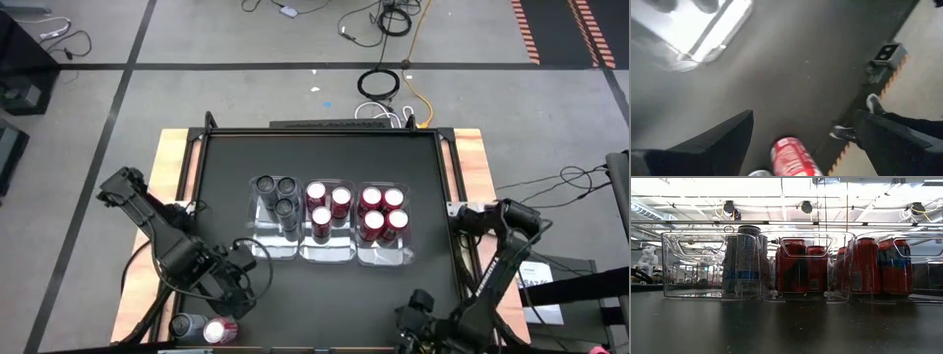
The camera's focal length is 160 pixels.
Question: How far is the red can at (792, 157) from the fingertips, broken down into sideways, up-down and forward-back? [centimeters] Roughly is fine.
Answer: 0 cm to the left / 13 cm down / 10 cm forward

